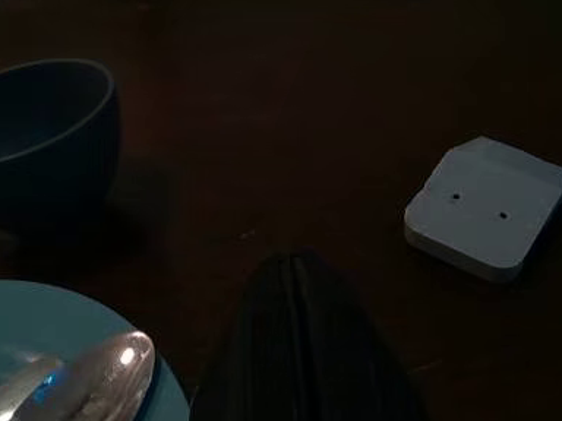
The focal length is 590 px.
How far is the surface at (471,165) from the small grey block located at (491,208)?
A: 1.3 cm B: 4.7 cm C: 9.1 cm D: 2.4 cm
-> D
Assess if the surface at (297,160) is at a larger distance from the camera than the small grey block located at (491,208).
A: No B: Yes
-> B
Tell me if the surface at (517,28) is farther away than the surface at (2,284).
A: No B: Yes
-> B
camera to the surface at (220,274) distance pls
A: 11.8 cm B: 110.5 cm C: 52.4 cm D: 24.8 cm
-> D
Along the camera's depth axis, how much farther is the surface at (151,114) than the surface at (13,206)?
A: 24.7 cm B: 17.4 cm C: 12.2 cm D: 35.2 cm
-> C
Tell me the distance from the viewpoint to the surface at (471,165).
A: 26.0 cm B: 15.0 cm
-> A
